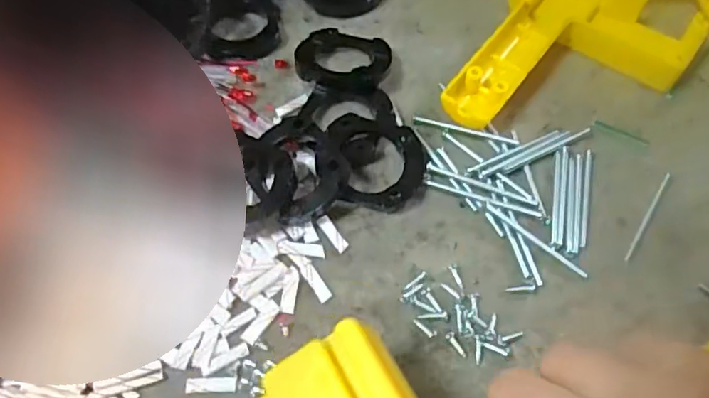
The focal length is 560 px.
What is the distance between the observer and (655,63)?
13.12 inches

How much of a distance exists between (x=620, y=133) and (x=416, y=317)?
0.555 ft

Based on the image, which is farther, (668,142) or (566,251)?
(668,142)

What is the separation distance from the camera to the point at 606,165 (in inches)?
12.55

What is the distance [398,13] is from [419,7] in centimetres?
1.7

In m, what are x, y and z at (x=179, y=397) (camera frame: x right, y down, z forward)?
(-0.080, 0.091, 0.254)

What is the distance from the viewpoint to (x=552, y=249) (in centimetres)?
28.7

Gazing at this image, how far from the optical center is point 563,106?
0.340 meters

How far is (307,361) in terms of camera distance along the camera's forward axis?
206 millimetres

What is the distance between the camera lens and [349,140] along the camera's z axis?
12.29 inches

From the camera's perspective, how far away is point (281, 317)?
0.272m

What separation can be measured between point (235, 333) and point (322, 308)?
4.3 cm

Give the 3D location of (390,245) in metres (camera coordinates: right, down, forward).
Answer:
(0.019, 0.025, 0.294)

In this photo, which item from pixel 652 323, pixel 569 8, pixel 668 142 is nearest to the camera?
pixel 652 323

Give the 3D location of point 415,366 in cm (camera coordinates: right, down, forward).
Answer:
(2.9, 7.9, 26.2)

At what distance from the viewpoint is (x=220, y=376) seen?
25.8 centimetres

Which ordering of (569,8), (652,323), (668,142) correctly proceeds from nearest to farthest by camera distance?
(652,323) < (668,142) < (569,8)

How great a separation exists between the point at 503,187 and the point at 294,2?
196 mm

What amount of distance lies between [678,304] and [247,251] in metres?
0.217

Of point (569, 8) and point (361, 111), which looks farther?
point (569, 8)

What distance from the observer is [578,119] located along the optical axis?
1.094 feet

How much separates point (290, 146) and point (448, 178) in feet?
0.299

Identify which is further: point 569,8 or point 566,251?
point 569,8
